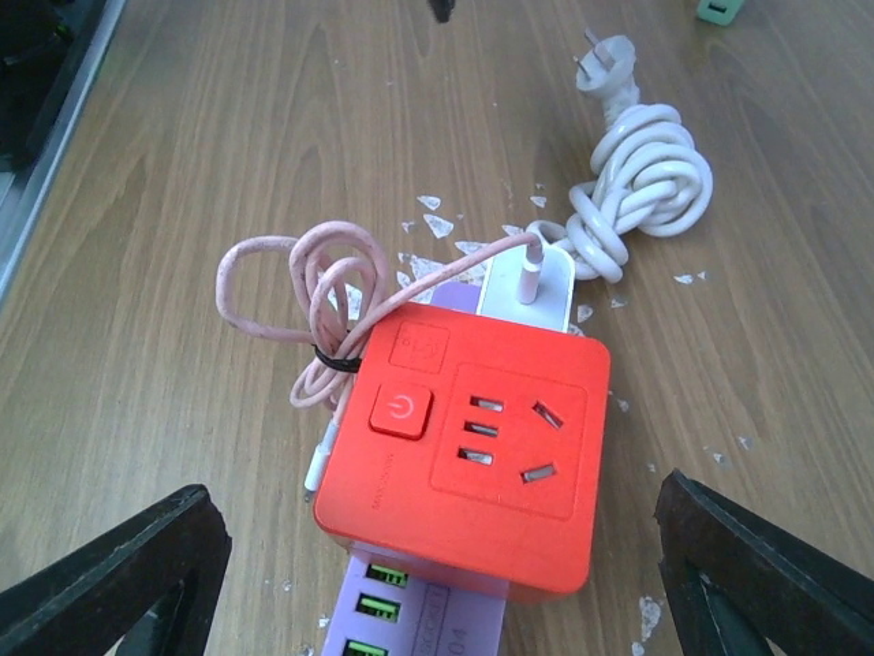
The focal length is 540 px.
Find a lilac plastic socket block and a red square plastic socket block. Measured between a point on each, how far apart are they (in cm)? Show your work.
Lilac plastic socket block: at (432, 621), depth ~ 14.7 cm
Red square plastic socket block: at (462, 470), depth ~ 11.6 cm
Offset across the image ~ 5.0 cm
Depth offset = 14.7 - 11.6 = 3.1 cm
Distance = sqrt(offset across the image**2 + depth offset**2) = sqrt(5.0**2 + 3.1**2) = 5.9 cm
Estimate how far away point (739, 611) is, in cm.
7.8
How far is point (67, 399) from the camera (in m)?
0.215
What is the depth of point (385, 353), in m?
0.130
